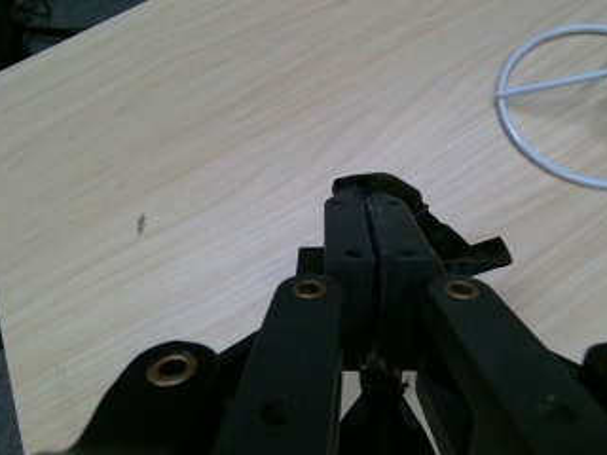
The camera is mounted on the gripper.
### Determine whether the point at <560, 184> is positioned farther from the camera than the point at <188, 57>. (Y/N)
N

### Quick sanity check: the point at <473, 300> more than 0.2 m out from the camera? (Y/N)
N

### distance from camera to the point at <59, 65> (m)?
Close to 0.377 m.

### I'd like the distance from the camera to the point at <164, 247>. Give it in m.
It's roughly 0.287 m from the lens.

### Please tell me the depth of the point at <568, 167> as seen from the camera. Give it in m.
Somewhere near 0.255 m.

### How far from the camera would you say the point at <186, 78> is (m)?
Somewhere near 0.343 m.

